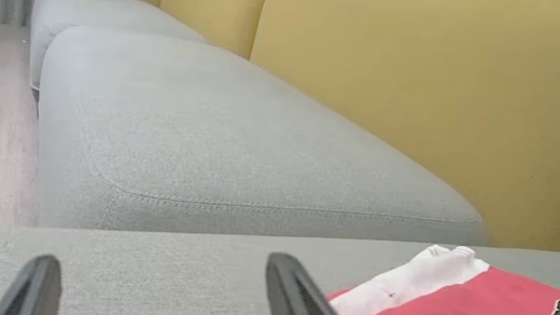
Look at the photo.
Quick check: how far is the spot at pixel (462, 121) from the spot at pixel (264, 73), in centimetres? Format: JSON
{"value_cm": 50.1}
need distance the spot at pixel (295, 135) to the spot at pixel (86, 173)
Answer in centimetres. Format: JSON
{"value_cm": 30.9}
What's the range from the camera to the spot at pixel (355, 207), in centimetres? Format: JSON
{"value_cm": 66.1}
